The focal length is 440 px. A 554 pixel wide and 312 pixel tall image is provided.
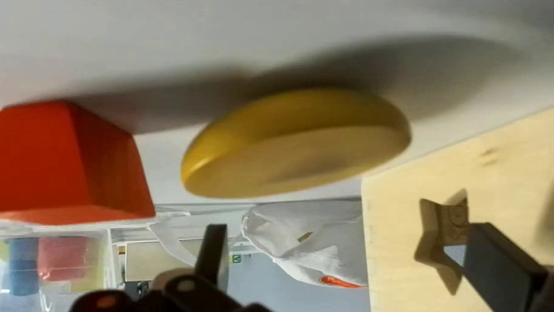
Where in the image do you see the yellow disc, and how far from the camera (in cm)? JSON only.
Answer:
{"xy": [305, 138], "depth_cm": 11.7}

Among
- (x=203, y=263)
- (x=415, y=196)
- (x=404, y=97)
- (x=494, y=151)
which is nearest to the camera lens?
(x=203, y=263)

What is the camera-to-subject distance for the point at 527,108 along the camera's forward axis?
16.8 centimetres

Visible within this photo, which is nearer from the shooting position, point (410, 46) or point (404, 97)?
point (410, 46)

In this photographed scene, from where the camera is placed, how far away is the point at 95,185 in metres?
0.126

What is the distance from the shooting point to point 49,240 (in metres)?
0.423

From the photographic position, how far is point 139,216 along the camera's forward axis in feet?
0.483

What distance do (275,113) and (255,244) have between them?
10.05 inches

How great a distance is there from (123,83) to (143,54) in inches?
0.75

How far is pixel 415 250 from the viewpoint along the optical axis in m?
0.224

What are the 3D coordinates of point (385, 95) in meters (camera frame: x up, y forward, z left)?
(0.019, 0.144, -0.035)

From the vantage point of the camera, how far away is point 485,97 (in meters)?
0.153

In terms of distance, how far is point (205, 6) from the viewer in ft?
0.285

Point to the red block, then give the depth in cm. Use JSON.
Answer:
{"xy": [42, 162], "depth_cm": 12.4}

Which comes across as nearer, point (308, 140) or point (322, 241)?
point (308, 140)

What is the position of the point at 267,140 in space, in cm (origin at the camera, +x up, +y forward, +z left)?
(0.4, 11.5, 0.3)

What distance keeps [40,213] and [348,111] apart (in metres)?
0.091

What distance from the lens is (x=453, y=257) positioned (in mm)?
215

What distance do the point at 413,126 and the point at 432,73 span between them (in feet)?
0.181
